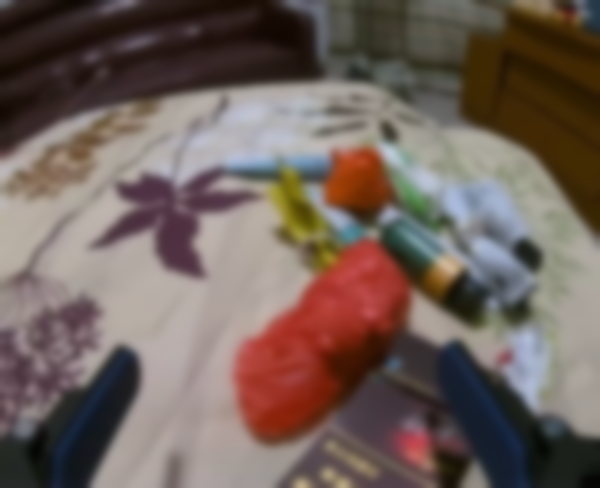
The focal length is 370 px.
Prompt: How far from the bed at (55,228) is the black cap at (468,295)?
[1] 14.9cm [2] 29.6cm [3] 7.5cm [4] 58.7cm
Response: [2] 29.6cm

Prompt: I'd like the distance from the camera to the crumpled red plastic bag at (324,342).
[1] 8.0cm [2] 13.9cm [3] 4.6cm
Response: [2] 13.9cm

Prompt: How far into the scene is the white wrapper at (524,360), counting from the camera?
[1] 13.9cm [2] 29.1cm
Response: [1] 13.9cm

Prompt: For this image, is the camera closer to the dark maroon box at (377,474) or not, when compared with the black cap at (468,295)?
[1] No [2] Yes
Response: [2] Yes

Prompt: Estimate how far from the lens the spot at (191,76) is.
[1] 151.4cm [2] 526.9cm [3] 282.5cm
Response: [1] 151.4cm

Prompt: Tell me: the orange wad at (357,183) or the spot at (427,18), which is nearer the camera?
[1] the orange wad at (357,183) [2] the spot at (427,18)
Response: [1] the orange wad at (357,183)

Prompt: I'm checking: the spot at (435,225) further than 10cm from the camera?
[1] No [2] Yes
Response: [2] Yes

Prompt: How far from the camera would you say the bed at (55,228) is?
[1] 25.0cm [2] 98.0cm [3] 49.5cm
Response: [1] 25.0cm

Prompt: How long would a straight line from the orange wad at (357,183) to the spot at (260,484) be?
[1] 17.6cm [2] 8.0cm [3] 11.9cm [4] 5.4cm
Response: [1] 17.6cm

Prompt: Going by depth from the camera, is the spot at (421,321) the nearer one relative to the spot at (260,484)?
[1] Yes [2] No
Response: [2] No

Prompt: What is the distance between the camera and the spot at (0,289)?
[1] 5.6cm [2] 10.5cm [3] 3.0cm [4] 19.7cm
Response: [4] 19.7cm

